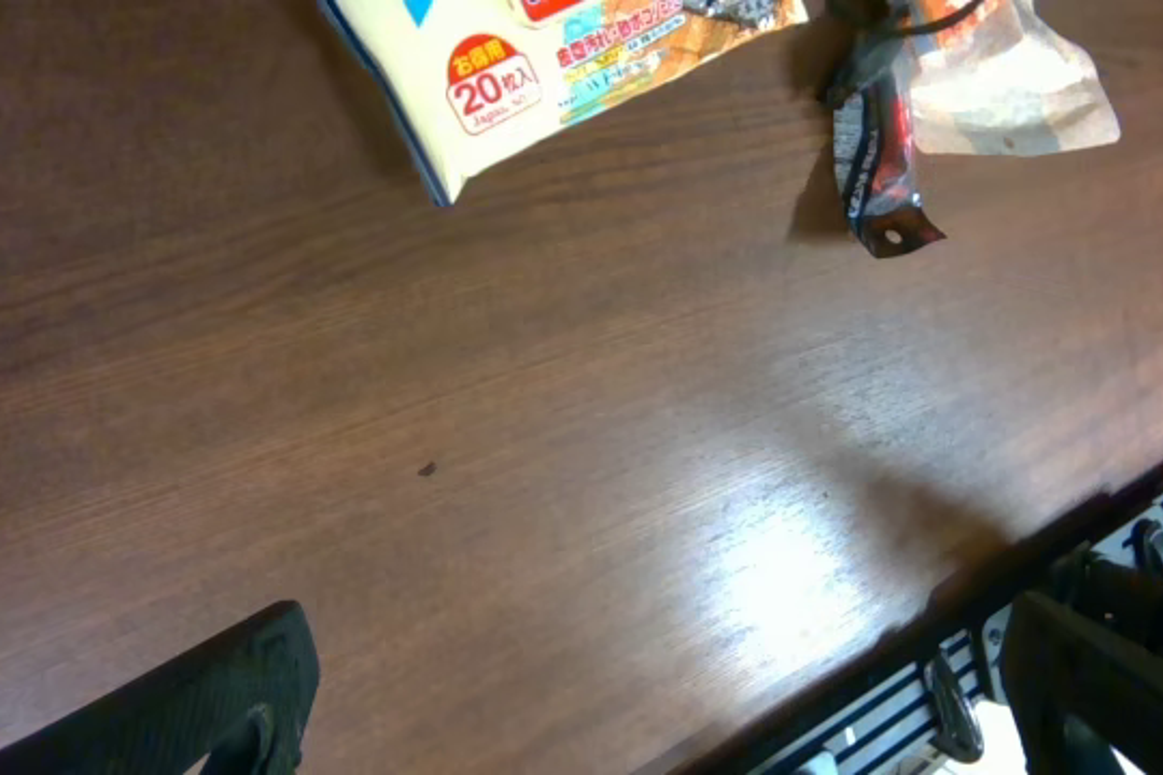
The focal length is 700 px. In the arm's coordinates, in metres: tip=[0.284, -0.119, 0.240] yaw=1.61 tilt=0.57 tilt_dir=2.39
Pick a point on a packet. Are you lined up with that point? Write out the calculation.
Packet: pixel (496, 72)
Where the gripper would land: (434, 428)
Error right in the picture: about 0.023 m
Error up in the picture: about 0.154 m
Picture right, in the arm's axes = (cos(yaw), sin(yaw)) = (cos(1.61), sin(1.61)) = (-0.039, 0.999)
Picture up, in the arm's axes = (-sin(yaw), cos(yaw)) = (-0.999, -0.039)
Move = error right * picture right + error up * picture up = 0.023 * (-0.039, 0.999) + 0.154 * (-0.999, -0.039) = (-0.155, 0.017) m
New position = tip + move = (0.284, -0.119) + (-0.155, 0.017) = (0.129, -0.102) m
Distance to move = sqrt((-0.155)^2 + 0.017^2) = 0.156 m
Lined up (within 0.02 m)? 0.156 >= 0.02, so no
